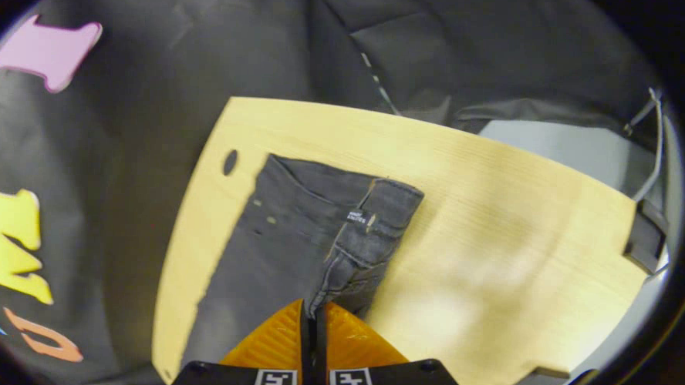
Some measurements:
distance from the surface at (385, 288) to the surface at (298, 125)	276 millimeters.
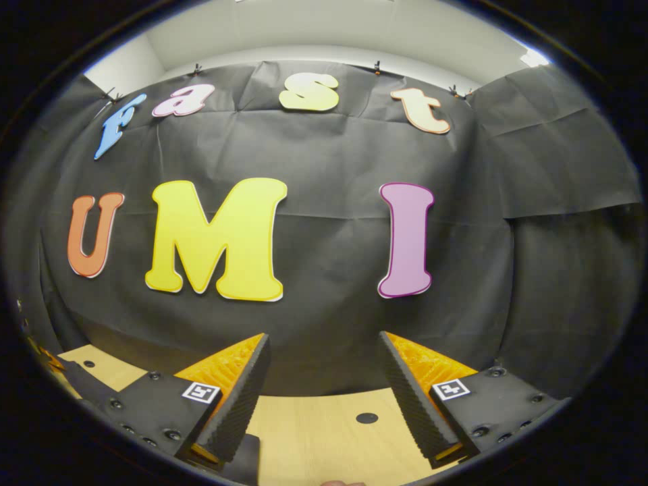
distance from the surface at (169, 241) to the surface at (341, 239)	434 millimeters.
